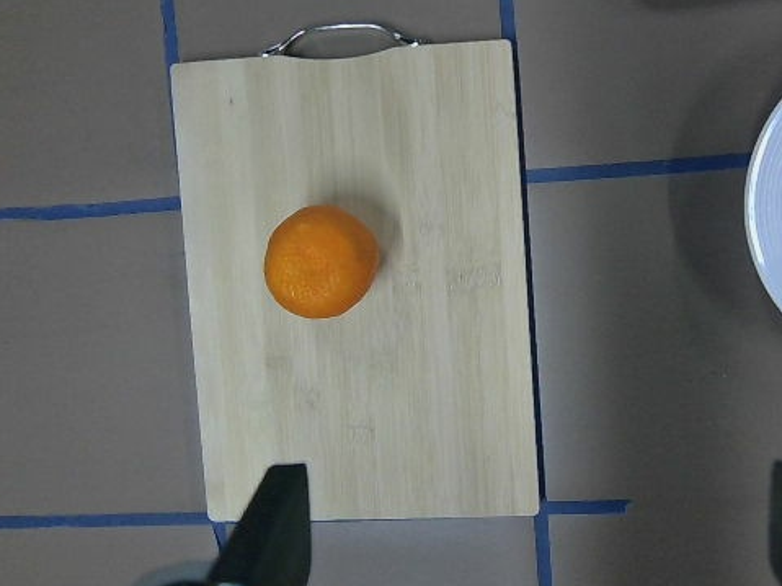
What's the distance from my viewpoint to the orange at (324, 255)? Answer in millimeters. 467
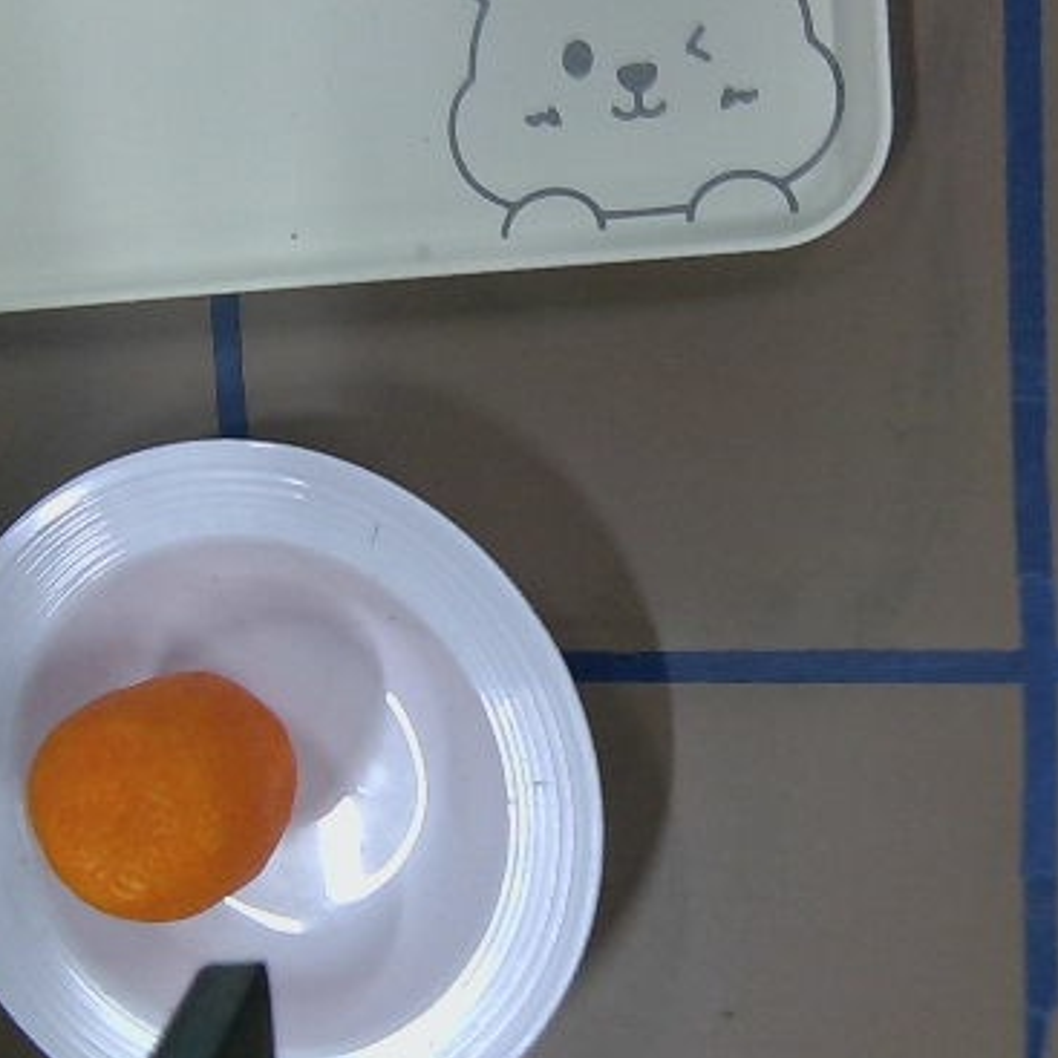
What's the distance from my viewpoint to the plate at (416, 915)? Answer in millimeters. 428
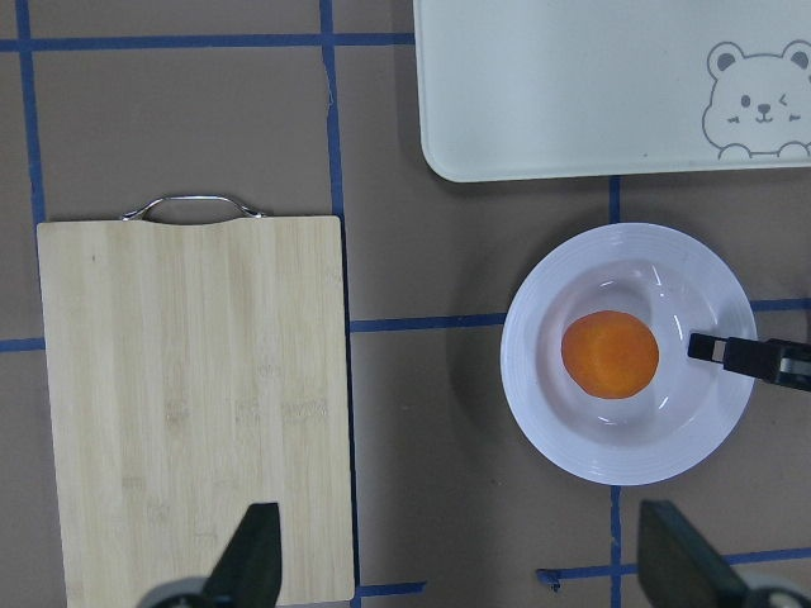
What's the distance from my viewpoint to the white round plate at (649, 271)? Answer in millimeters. 505
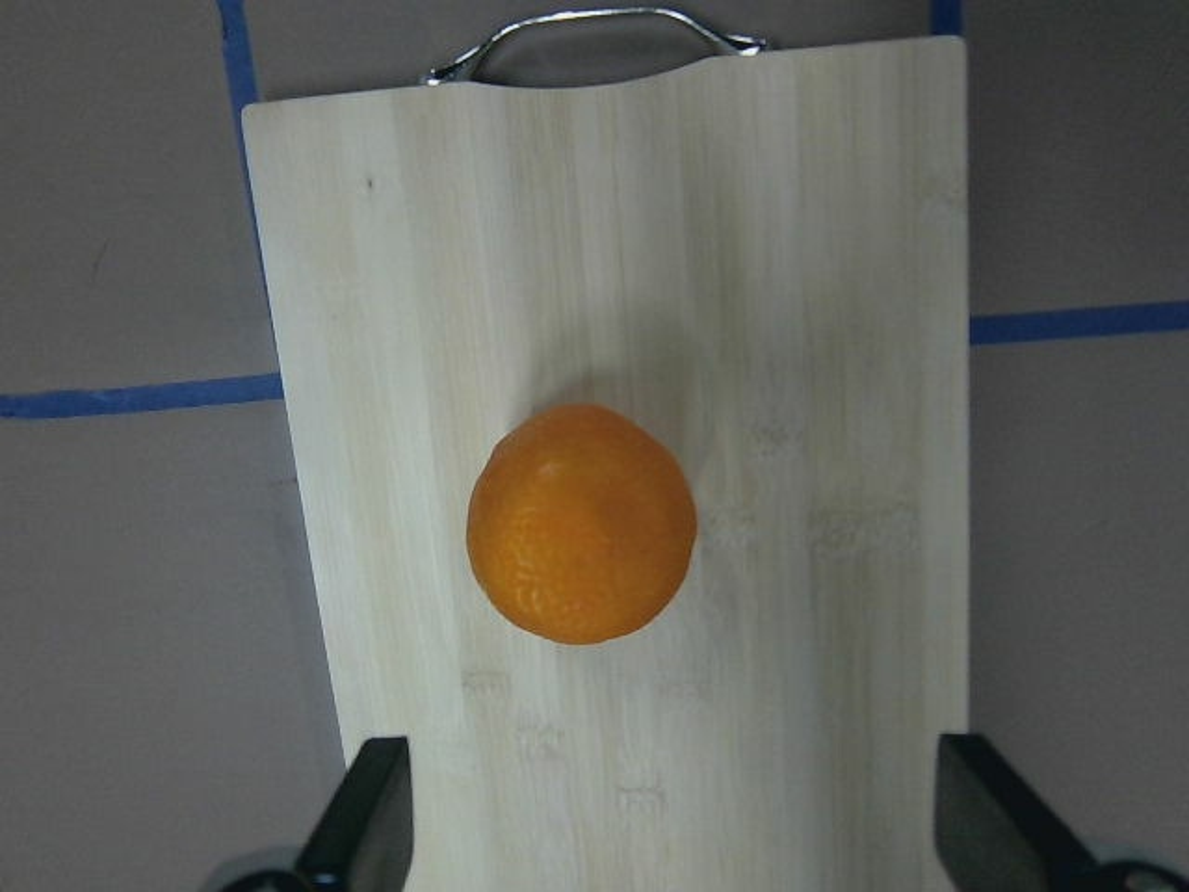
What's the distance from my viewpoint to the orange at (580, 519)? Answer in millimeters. 243
